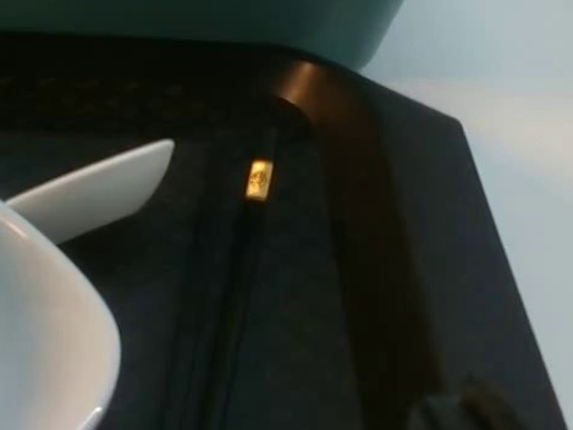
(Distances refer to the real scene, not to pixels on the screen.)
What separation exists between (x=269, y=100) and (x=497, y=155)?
8.4 centimetres

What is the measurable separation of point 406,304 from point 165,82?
0.148 m

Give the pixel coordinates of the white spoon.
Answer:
(97, 191)

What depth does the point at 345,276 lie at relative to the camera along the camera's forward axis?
1.118 ft

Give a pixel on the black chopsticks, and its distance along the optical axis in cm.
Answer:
(211, 336), 31.5 cm

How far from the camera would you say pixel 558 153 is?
1.347 feet

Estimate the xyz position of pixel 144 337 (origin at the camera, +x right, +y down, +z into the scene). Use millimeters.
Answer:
(-40, 35, 312)

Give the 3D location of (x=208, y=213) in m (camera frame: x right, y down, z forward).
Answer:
(-0.025, -0.001, 0.357)

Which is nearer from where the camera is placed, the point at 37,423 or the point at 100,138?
the point at 37,423

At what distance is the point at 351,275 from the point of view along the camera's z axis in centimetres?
33.9

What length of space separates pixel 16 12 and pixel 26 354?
0.163 meters

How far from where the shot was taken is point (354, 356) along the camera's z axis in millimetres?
316

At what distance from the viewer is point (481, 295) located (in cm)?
31.4

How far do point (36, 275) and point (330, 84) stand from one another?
0.151 metres

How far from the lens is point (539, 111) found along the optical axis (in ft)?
1.410

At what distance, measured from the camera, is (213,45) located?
1.368 ft

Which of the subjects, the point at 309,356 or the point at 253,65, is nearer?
the point at 309,356

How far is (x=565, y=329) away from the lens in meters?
0.341

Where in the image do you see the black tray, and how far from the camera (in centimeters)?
(390, 276), 32.4 centimeters
